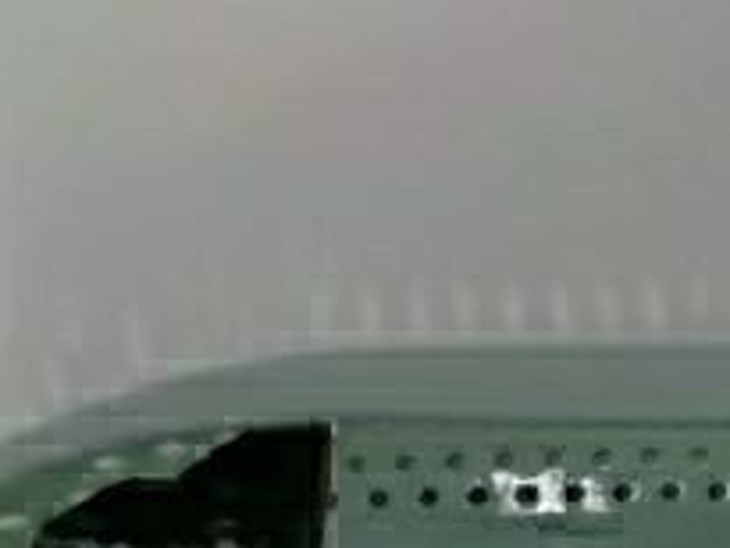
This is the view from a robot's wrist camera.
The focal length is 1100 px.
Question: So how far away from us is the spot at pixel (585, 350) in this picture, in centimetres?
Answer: I'd estimate 20.0 cm.

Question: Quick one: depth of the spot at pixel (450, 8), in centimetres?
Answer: About 19.4 cm from the camera.

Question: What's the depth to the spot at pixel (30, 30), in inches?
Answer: The camera is 7.6 in from the spot at pixel (30, 30).

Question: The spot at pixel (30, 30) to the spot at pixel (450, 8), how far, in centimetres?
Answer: My estimate is 7.5 cm.

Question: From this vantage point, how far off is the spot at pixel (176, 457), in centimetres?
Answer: The camera is 19.9 cm from the spot at pixel (176, 457).

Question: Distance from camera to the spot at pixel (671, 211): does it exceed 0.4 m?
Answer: no

